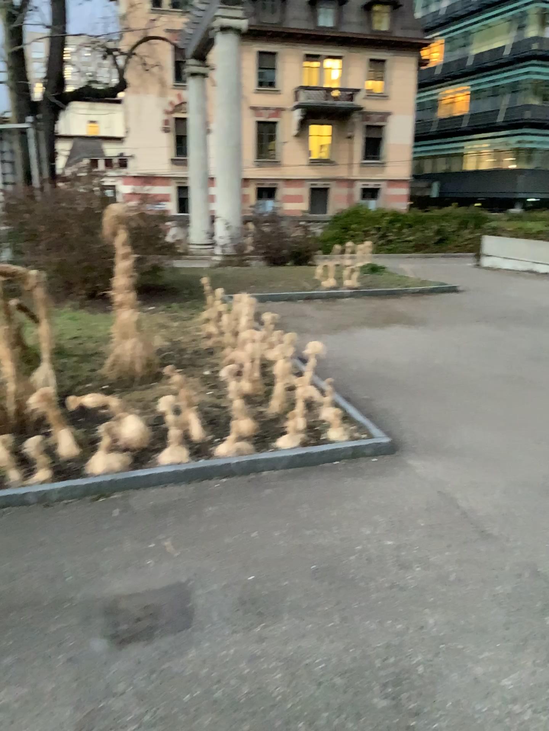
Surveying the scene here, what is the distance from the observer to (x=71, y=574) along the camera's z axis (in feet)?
8.19

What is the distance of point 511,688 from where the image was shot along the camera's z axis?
6.10 ft

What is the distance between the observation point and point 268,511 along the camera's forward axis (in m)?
2.98

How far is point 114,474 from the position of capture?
330 centimetres

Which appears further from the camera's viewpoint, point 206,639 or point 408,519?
point 408,519

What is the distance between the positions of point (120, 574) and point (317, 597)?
82 centimetres

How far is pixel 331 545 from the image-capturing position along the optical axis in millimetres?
2668

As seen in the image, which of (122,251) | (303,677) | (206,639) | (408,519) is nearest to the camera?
(303,677)

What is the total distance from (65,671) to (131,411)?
64.8 inches

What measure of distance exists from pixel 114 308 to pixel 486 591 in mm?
3291

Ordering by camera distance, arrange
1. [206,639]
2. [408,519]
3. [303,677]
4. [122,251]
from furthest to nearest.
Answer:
[122,251] → [408,519] → [206,639] → [303,677]

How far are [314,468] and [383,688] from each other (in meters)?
1.61

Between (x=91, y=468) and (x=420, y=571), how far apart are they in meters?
1.87

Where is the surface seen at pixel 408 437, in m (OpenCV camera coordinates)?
(0.85, 0.50, 3.81)

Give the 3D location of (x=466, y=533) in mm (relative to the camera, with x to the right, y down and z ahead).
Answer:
(860, 789, 2709)

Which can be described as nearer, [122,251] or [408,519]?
[408,519]

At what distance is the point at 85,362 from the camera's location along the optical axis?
497 cm

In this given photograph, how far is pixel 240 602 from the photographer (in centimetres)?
231

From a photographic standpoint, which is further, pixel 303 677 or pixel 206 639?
pixel 206 639

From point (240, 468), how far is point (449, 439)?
52.1 inches

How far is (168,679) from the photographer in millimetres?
1933

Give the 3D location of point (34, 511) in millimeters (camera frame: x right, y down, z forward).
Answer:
(-1178, 758, 2990)

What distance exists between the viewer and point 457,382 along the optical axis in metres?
4.78
